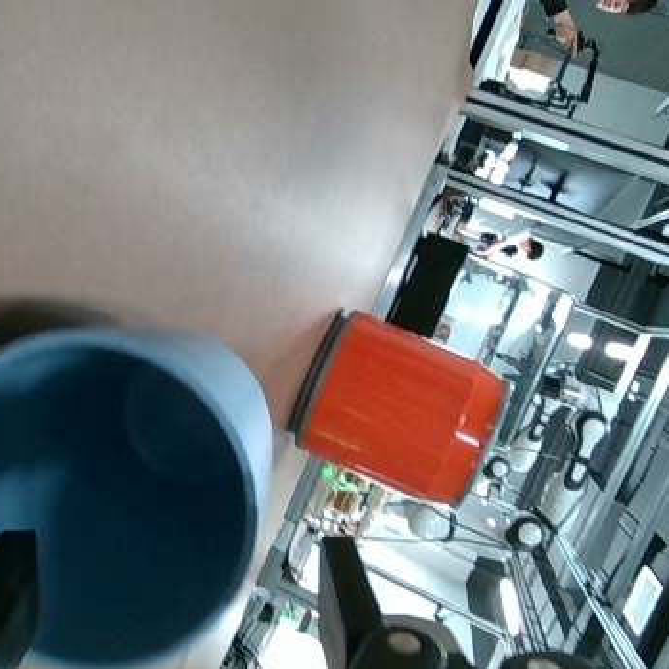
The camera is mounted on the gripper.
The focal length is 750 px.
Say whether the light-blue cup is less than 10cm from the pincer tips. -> Yep.
